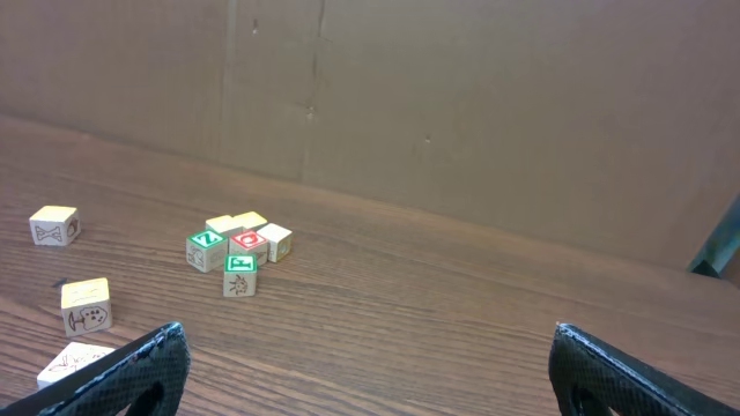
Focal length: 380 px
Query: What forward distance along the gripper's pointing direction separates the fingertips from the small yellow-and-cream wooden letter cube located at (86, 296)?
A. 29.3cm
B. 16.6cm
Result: B. 16.6cm
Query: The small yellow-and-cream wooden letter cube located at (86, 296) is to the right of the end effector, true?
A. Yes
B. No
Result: B. No
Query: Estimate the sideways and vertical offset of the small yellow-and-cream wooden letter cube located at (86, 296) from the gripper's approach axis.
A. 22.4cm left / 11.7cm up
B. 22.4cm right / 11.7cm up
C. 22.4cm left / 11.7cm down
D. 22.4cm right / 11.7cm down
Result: C. 22.4cm left / 11.7cm down
